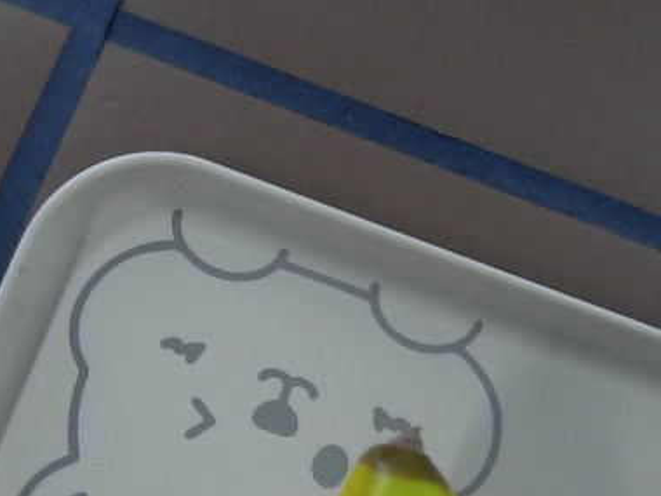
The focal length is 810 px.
In this picture, how far from the camera is the surface at [475, 187]? Tell me briefly.
Answer:
224 millimetres from the camera.
What's the straight distance from the surface at [174, 298] over to the surface at [282, 484]? Tell me briefly.
Answer:
Close to 54 millimetres.
Checking: how far is the surface at [479, 26] from my camera right now? Tell me briefly.
Answer:
Roughly 235 millimetres.
At what distance from the camera does the surface at [606, 314] appear? Tell me briefly.
Answer:
About 206 millimetres.
Can you tell if the surface at [282, 484] is closer to the camera than the surface at [578, 154]? Reply YES or NO.
Answer:
YES
what's the real distance the surface at [578, 154] to the surface at [160, 70]
Tell me briefly.
Answer:
About 118 millimetres apart.
From the camera, how far is the surface at [174, 298]? Tell me briefly.
Answer:
About 205 millimetres from the camera.
How far away does the surface at [160, 70] sit from the point where this was shot? Tell me briefly.
Answer:
221 millimetres from the camera.
